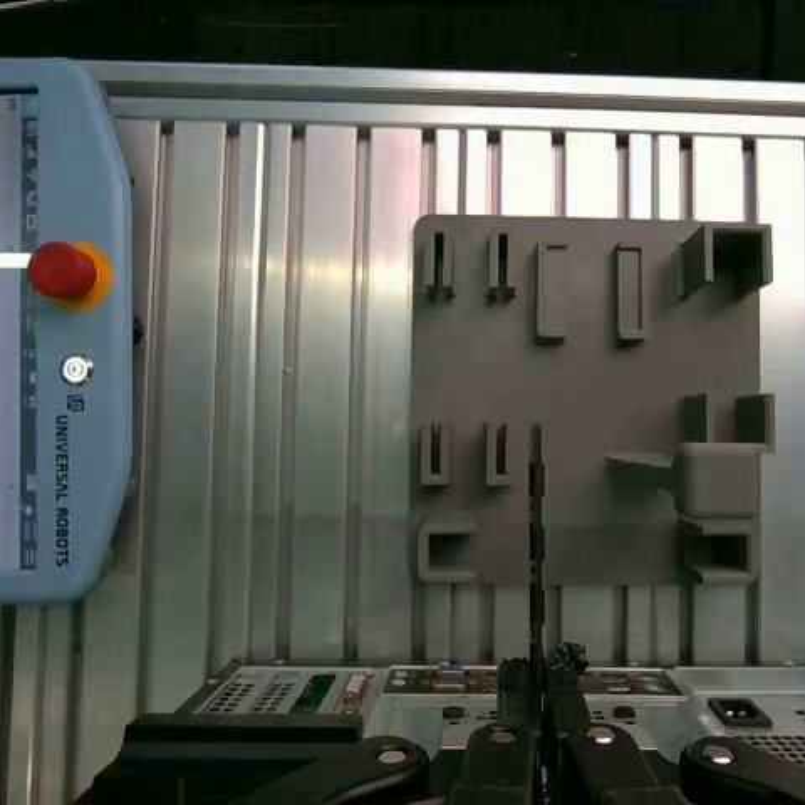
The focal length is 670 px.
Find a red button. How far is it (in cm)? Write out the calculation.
Position in the image: (62, 272)
Edge pixels: (62, 242), (62, 299)
Span in the image = 299 - 242 = 57 px
True span ≈ 2.9 cm
Depth = focal length * true span / span in the image = 670 * 2.9 / 57 = 34.1 cm
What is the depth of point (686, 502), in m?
0.255
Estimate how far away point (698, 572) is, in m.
0.357
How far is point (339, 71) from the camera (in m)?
0.404
